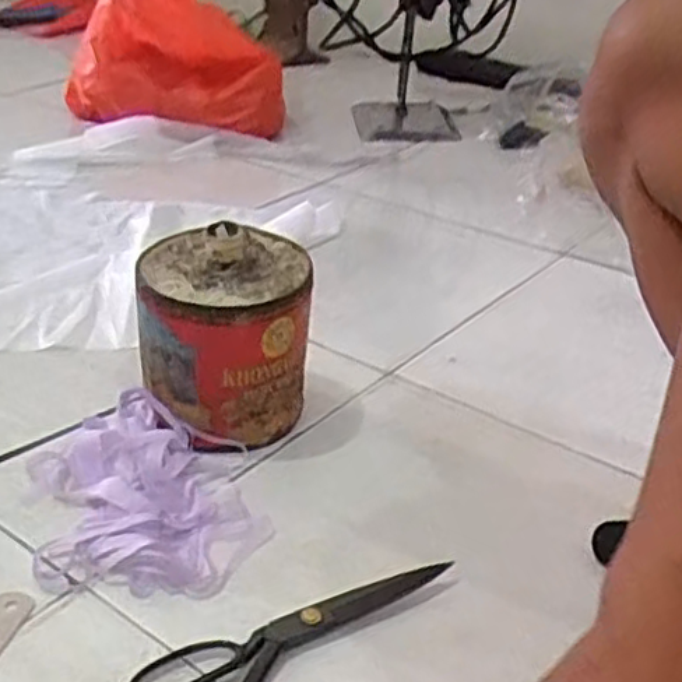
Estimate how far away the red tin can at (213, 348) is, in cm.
75.6
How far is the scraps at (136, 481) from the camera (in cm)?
70.0
